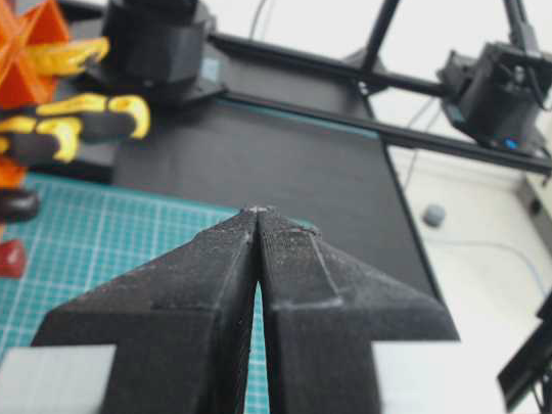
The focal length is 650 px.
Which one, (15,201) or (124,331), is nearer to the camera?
(124,331)

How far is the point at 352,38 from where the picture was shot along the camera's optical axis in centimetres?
181.9

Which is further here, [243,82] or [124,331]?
[243,82]

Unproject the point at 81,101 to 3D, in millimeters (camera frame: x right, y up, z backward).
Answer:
(-114, 62, -380)

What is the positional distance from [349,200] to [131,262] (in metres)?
0.261

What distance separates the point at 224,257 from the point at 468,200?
2.095 m

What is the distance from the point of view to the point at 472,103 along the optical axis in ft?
2.720

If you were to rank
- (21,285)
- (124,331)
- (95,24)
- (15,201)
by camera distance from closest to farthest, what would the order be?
1. (124,331)
2. (15,201)
3. (21,285)
4. (95,24)

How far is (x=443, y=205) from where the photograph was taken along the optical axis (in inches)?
80.03

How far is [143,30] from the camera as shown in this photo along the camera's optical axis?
2.246ft

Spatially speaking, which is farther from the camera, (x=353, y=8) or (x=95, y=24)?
(x=353, y=8)

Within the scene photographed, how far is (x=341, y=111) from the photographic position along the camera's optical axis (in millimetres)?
843

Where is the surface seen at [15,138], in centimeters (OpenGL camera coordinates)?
(-14.6, 3.8, -36.1)

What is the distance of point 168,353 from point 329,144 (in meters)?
0.718

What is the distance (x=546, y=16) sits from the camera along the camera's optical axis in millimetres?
1947

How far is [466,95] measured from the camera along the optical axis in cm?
84.6

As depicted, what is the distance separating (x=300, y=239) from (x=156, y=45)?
614mm

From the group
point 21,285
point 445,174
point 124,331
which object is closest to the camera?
point 124,331

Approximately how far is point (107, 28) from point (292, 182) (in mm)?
265

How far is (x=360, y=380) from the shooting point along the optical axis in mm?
65

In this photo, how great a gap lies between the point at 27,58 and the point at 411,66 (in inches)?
63.33

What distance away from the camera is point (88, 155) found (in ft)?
2.027

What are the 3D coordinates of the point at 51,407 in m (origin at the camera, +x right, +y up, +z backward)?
(-0.022, -0.019, -0.063)
